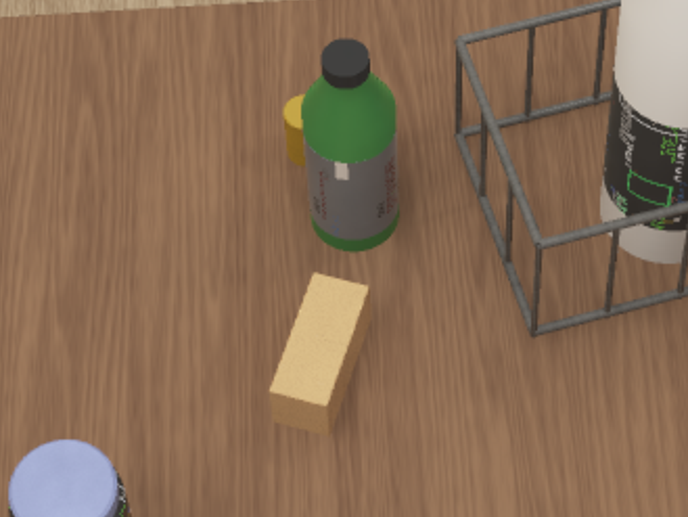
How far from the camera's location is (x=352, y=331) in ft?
4.630

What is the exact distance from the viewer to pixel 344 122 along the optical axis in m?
1.379

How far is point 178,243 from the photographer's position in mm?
1501

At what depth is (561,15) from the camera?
1451 mm

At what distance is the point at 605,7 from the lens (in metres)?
1.455

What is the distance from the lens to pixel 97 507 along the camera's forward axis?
123.0cm

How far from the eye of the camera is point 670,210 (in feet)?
4.483

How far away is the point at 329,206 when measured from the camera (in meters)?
1.453

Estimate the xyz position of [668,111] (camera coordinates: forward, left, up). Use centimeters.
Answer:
(133.7, -19.6, 8.9)

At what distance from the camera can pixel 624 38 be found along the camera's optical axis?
1.322 m
